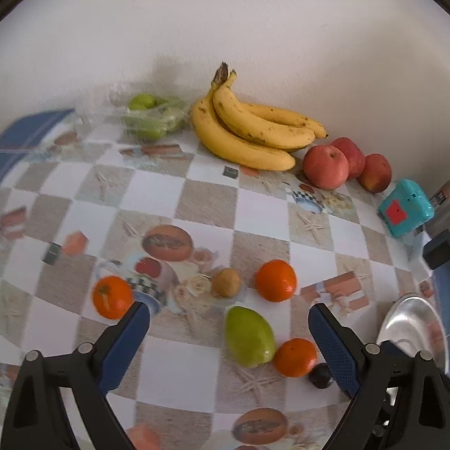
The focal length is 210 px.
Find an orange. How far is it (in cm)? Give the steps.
Location: (275, 278)
Edges: (268, 261), (283, 300)
Size in pixels = sqrt((283 - 268)^2 + (300 - 261)^2) = 42 px
True size ≈ 3.8 cm
Distance from the camera = focal length * true size / size in pixels = 210 * 3.8 / 42 = 19.0 cm
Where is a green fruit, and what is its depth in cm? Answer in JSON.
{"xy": [250, 336], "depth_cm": 14.8}
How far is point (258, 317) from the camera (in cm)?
16.1
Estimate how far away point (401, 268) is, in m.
0.266
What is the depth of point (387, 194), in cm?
37.1
